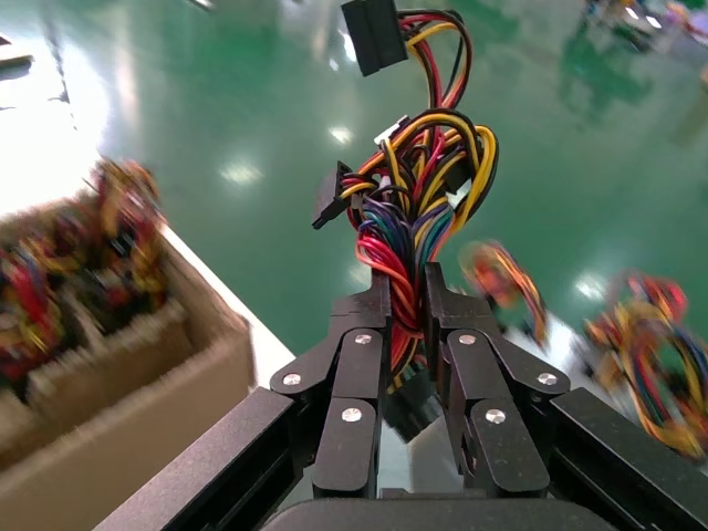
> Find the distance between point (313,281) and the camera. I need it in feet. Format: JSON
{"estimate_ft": 6}
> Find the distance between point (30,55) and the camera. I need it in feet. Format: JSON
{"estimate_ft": 6}
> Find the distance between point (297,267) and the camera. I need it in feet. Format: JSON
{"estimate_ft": 6}
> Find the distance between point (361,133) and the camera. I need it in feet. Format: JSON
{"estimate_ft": 9}
